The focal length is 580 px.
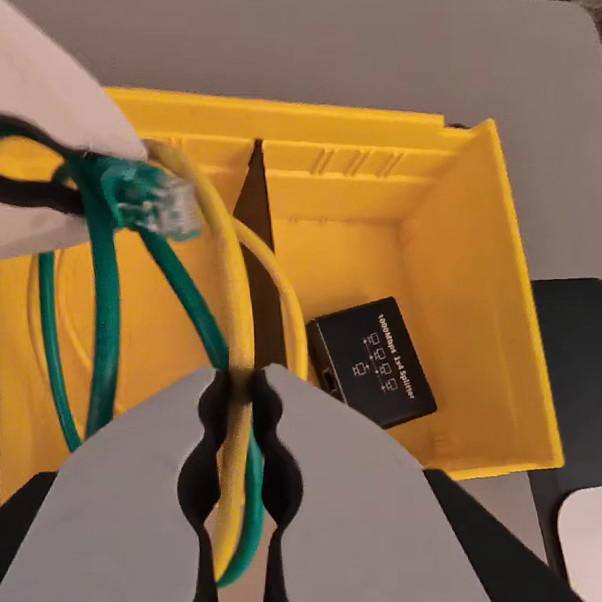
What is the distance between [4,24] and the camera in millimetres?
130

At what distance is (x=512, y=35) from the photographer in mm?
588

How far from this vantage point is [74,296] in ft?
1.20

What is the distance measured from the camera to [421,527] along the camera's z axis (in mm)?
82

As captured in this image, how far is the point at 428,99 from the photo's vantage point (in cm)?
52.9

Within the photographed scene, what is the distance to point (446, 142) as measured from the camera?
1.300ft

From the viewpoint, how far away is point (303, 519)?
82 mm
